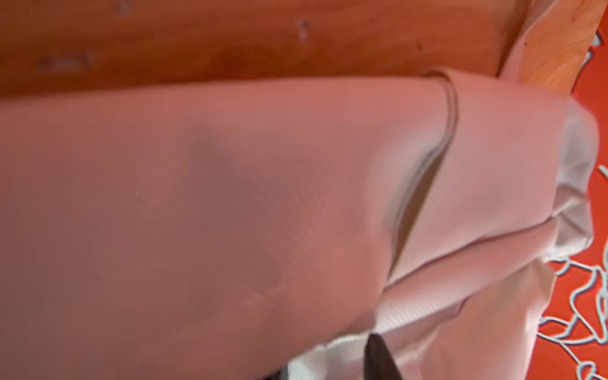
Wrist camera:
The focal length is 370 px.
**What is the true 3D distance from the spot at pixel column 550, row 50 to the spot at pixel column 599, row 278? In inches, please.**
19.3 inches

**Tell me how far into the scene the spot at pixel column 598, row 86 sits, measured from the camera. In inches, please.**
18.3 inches

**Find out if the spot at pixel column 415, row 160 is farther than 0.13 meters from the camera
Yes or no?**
No

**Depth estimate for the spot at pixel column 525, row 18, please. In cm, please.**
16.0 centimeters

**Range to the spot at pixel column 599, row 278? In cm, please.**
56.7 centimeters

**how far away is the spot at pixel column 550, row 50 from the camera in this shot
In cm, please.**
23.3 centimeters

